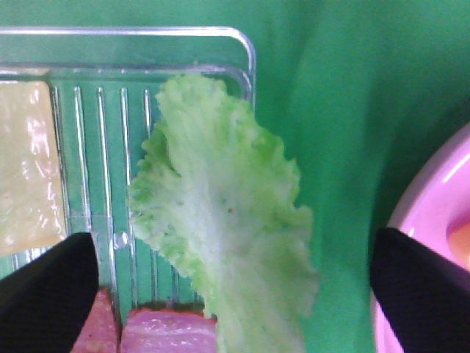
Question: Give me the position of the slice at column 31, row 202, taking the gripper's closed fingertip point as the reference, in centimetres along the camera axes (x right, y up, z backward).
Answer: -9.8, 1.1, -5.7

